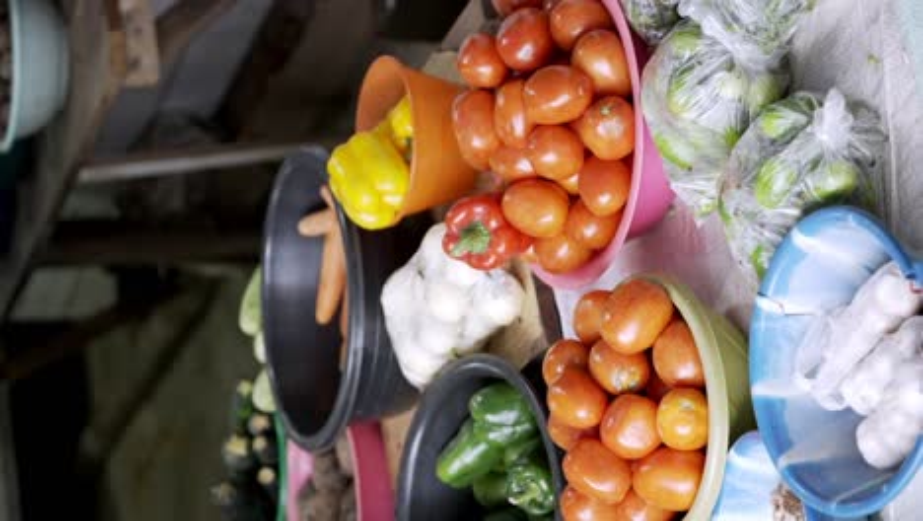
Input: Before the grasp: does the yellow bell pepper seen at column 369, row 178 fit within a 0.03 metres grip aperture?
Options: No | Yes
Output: No
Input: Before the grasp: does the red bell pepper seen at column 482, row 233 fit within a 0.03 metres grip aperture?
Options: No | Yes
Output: No
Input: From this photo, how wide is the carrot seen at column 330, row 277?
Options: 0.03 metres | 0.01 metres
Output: 0.03 metres
